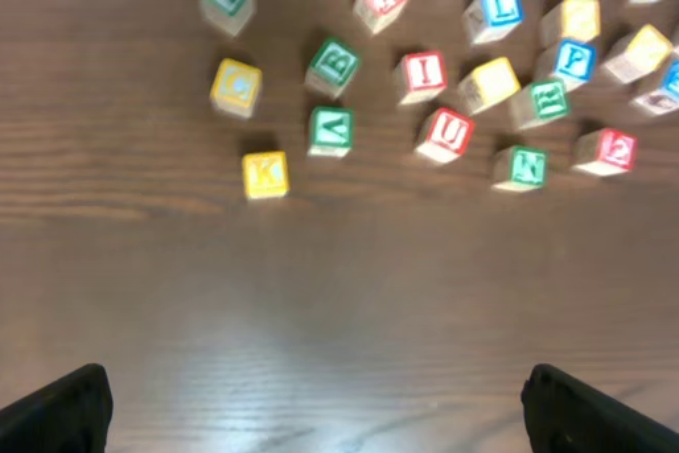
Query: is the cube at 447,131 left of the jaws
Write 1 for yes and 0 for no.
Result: 0
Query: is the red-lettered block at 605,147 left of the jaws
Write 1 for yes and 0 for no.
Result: 0
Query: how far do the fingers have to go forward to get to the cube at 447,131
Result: about 10.5 in
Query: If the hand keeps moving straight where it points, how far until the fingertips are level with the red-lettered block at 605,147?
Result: about 10.9 in
